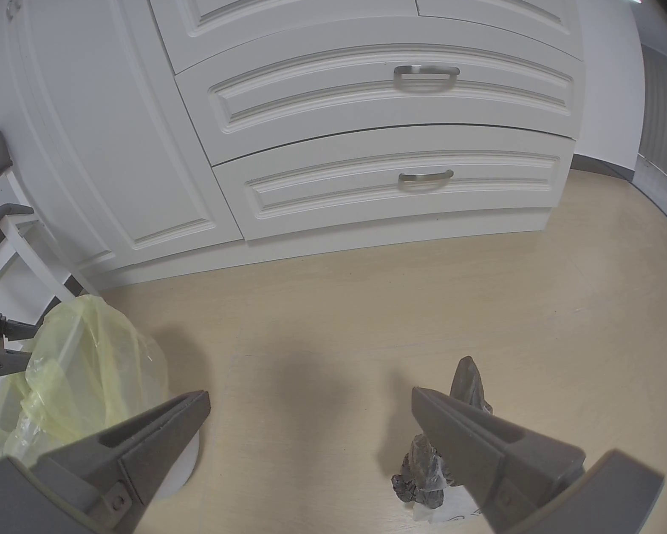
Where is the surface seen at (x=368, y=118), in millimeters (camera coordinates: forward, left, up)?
(327, -62, 243)

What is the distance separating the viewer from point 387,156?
0.374 meters

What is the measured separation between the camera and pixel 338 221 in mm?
466

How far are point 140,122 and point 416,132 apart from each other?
0.505 meters

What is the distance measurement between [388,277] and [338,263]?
0.117 metres

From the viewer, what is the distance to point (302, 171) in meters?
0.391

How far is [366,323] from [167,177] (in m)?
0.492

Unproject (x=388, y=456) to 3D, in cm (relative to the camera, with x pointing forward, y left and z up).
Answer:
(22.1, -7.7, -23.7)

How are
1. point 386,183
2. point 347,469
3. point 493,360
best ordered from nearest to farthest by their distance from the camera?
1. point 347,469
2. point 493,360
3. point 386,183

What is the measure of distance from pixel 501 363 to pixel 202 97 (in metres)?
0.644

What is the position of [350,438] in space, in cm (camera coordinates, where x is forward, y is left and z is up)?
(24.3, -2.9, -22.6)

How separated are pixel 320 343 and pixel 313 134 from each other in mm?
354

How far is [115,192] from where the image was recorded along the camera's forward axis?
35.8 centimetres

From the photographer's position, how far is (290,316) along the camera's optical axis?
16.23 inches

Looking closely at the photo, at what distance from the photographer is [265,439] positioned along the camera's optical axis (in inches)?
9.75

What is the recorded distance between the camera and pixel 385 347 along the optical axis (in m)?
0.340

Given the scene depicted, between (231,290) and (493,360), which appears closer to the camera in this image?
(493,360)

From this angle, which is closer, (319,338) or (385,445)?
(385,445)

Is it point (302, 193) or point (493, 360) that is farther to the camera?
point (302, 193)

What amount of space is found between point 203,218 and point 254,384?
371mm

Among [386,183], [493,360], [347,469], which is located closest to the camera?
[347,469]

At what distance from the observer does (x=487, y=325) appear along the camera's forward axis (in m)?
0.339

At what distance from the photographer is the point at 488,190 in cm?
41.6
